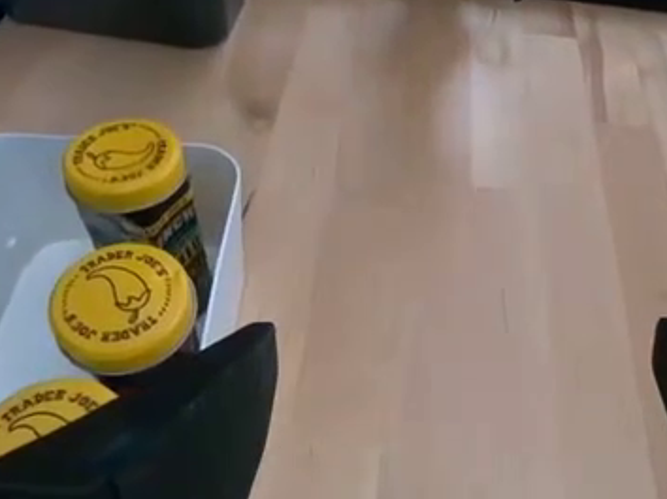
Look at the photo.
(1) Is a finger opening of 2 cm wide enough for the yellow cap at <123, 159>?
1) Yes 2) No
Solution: 2
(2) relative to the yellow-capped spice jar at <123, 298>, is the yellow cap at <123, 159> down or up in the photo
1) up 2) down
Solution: 1
